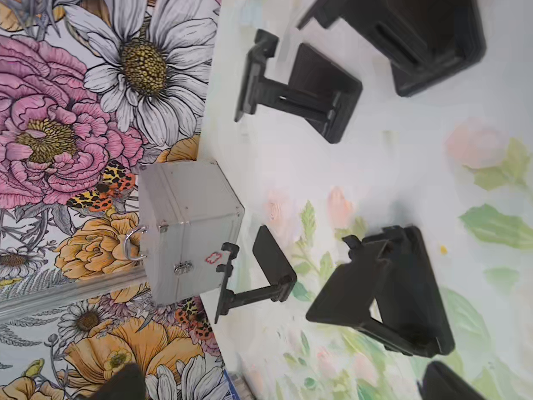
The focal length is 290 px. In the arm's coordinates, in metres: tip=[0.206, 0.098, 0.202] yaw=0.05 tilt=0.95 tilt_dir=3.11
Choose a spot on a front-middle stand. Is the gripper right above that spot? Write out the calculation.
Front-middle stand: pixel (391, 291)
Where the gripper would land: (517, 217)
Gap right in the image ≈ -0.079 m
Gap up in the image ≈ -0.104 m
Image right, in the arm's axes = (cos(yaw), sin(yaw)) = (cos(0.05), sin(0.05)) = (0.999, 0.050)
Image up, in the arm's axes = (-sin(yaw), cos(yaw)) = (-0.050, 0.999)
Move = gap right × image right + gap up × image up = -0.079 × (0.999, 0.050) + (-0.104) × (-0.050, 0.999) = (-0.074, -0.108) m
Goal = tip + move = (0.206, 0.098) + (-0.074, -0.108) = (0.132, -0.010) m
Distance to move = √((-0.074)² + (-0.108)²) = 0.131 m
Lined up (within 0.02 m)? 0.131 ≥ 0.02, so no
